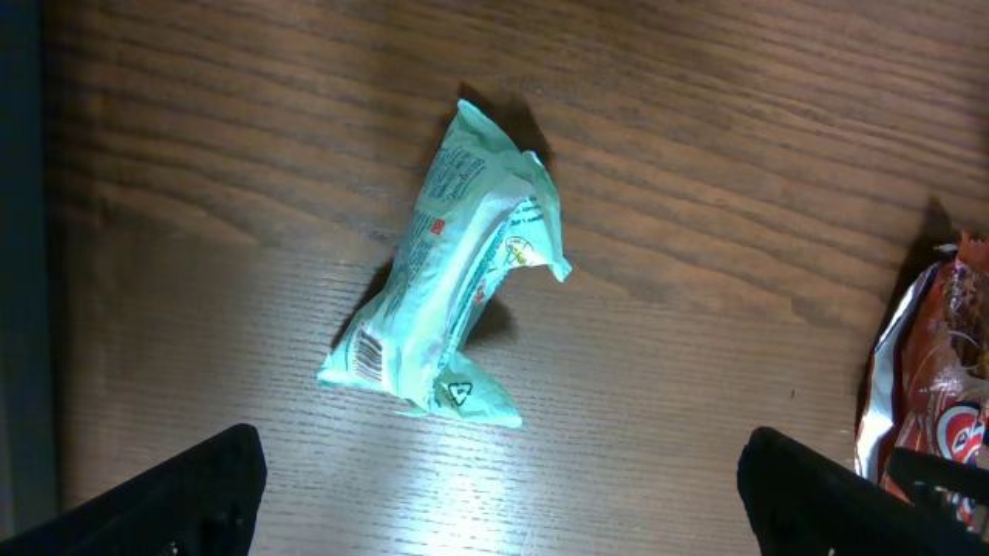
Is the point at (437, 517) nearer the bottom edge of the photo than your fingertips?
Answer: yes
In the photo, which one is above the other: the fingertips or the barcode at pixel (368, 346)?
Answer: the barcode at pixel (368, 346)
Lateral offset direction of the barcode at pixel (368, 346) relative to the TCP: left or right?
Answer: left
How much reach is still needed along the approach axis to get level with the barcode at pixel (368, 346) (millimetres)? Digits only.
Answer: 81
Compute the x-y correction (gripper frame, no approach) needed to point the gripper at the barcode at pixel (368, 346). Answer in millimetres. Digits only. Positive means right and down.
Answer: [-46, 30]
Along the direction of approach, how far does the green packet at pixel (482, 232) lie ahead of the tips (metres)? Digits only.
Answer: 0.087
